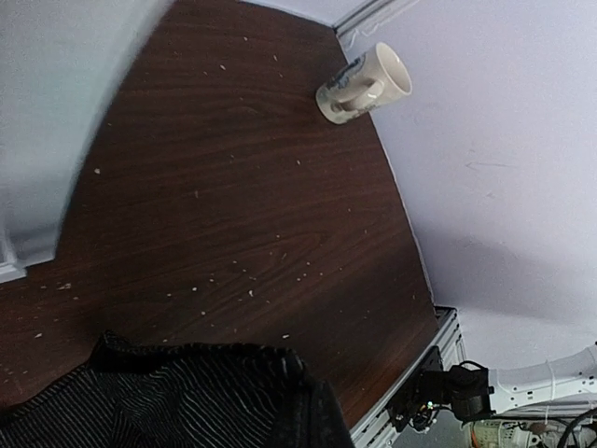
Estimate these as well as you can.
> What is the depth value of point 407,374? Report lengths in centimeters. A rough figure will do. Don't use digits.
fifty centimetres
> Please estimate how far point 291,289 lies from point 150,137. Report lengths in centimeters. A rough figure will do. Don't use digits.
twenty-four centimetres
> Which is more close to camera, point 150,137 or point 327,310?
point 150,137
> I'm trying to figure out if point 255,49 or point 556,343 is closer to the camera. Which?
point 255,49
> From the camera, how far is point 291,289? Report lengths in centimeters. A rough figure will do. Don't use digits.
thirty-eight centimetres
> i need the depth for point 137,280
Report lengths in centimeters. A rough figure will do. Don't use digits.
twenty-six centimetres
